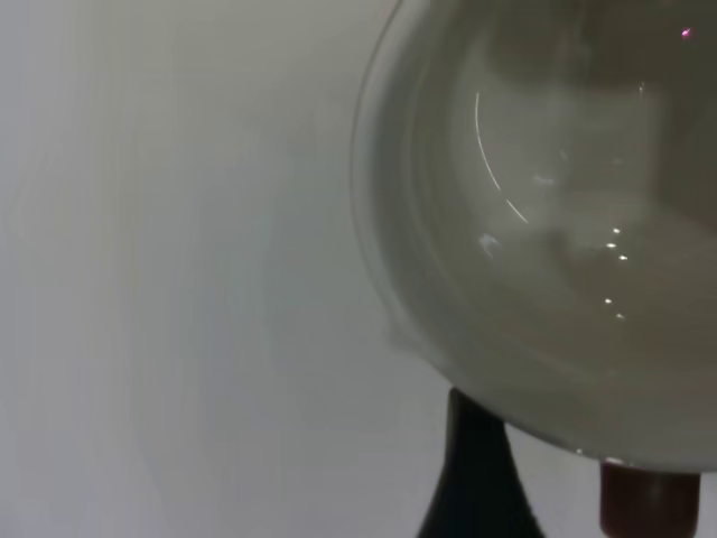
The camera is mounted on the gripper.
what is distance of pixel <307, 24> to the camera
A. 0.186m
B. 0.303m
A
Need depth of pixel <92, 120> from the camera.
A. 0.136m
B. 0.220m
B
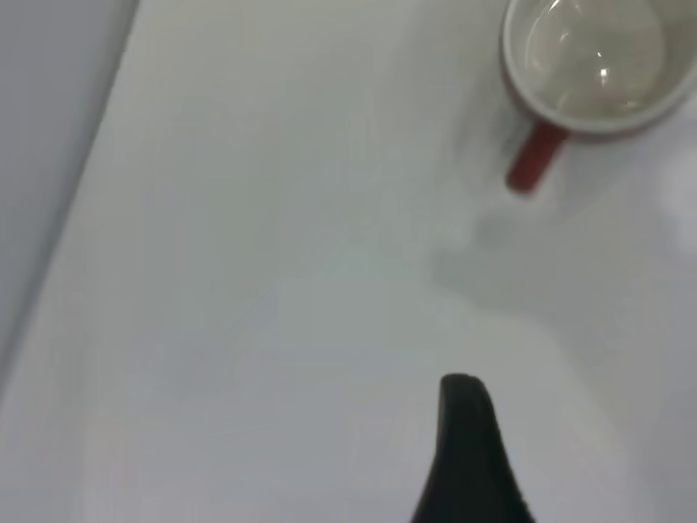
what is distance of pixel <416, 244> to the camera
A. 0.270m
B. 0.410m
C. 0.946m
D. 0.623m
B
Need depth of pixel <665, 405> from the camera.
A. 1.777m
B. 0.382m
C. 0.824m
B
